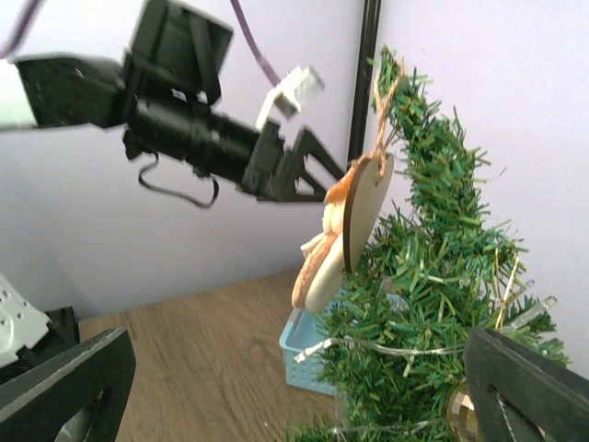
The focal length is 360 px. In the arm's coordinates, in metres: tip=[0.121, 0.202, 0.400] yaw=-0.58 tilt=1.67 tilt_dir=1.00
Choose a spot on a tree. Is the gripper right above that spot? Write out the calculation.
Tree: at (453, 267)
Where the gripper would land: below the picture
Error right in the picture ≈ 0.084 m
Error up in the picture ≈ 0.096 m
Picture right, in the arm's axes = (cos(yaw), sin(yaw)) = (cos(-0.58), sin(-0.58)) = (0.836, -0.548)
Picture up, in the arm's axes = (-sin(yaw), cos(yaw)) = (0.548, 0.836)
Move = error right · picture right + error up · picture up = 0.084 · (0.836, -0.548) + 0.096 · (0.548, 0.836) = (0.123, 0.034) m
Target = tip + move = (0.121, 0.202) + (0.123, 0.034) = (0.244, 0.236) m
Length of the move = √(0.123² + 0.034²) = 0.128 m
Lined up (within 0.02 m)? 0.128 ≥ 0.02, so no
